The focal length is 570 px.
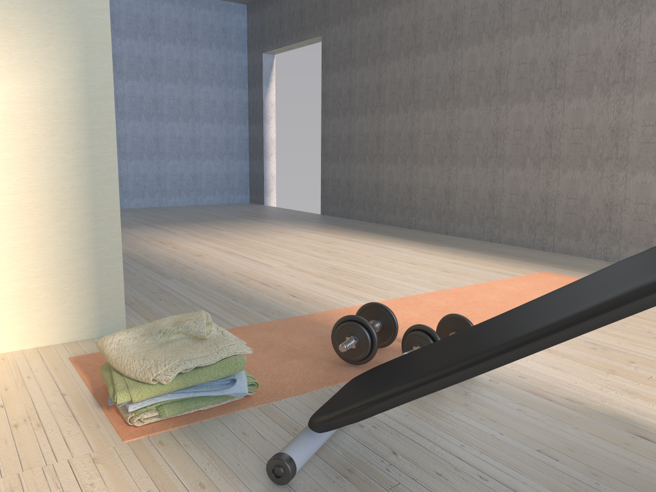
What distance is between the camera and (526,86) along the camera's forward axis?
4.34 metres

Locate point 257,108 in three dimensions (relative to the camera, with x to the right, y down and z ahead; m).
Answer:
(-0.99, -1.92, 7.94)

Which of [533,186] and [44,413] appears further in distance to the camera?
[533,186]

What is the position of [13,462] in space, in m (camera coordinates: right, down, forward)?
(-0.74, 0.51, 1.34)

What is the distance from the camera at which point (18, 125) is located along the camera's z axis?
1.99 m

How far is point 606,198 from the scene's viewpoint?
12.8 feet

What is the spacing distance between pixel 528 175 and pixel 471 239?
784mm

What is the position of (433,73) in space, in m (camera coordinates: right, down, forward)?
(0.95, -1.55, 5.13)

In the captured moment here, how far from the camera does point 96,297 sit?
7.30 feet

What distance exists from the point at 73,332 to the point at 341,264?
1.91 meters

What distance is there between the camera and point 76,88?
2083 millimetres

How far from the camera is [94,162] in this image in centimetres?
215

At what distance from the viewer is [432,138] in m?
5.20

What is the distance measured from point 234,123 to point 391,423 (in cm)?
705

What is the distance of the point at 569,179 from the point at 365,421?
320 cm

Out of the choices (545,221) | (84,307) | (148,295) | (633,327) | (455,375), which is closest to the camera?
(455,375)

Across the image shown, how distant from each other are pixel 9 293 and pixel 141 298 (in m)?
0.84

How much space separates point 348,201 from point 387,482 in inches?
204

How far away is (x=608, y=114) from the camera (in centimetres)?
384

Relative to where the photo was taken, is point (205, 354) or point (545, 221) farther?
point (545, 221)

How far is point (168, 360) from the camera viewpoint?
1.53 m

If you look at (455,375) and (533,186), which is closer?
(455,375)

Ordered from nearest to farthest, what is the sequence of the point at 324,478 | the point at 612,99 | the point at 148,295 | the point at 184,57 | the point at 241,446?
1. the point at 324,478
2. the point at 241,446
3. the point at 148,295
4. the point at 612,99
5. the point at 184,57
